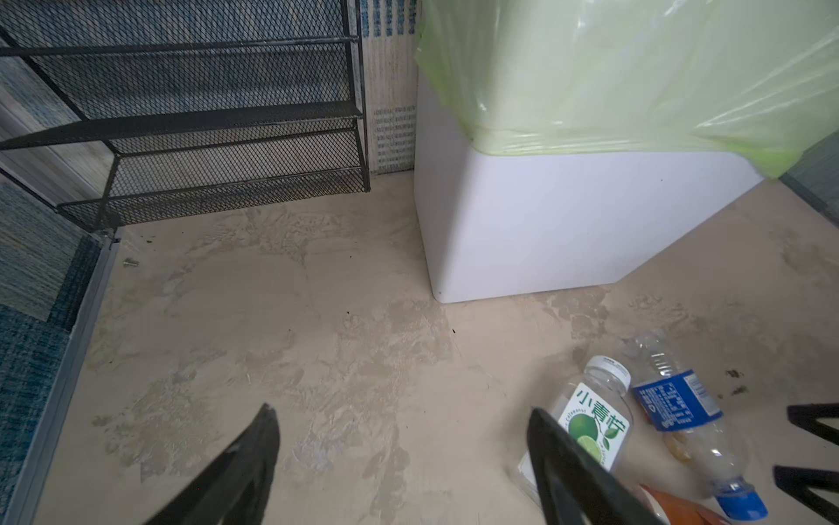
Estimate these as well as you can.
(1) Does the lime-labelled bottle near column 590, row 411 have to move left or right to be centred horizontally in the picture?
Solution: left
(2) Quick check: is the gripper on the right side of the cap near column 598, row 362? Reply YES or NO.
Solution: NO
